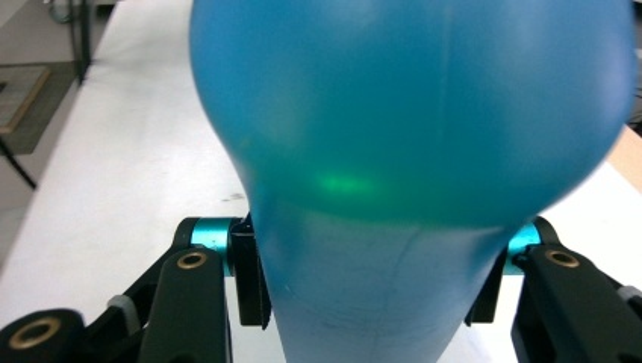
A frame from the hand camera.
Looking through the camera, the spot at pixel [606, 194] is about 28.4 centimeters away.
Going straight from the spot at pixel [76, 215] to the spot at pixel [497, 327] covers 31.7 centimeters.
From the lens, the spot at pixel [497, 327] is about 21.1 centimeters away.
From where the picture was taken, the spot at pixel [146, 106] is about 34.2 centimeters away.
